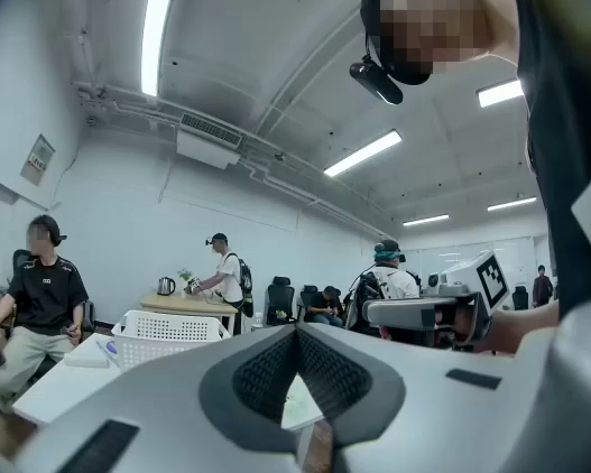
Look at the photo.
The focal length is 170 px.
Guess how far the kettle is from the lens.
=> roughly 1.76m
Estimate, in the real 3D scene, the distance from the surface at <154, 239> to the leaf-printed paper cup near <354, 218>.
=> I'd need a view that shows the leaf-printed paper cup, and this one doesn't.
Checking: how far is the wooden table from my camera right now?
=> roughly 1.64m
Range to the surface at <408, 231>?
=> roughly 5.24m
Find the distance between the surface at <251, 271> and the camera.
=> roughly 3.03m
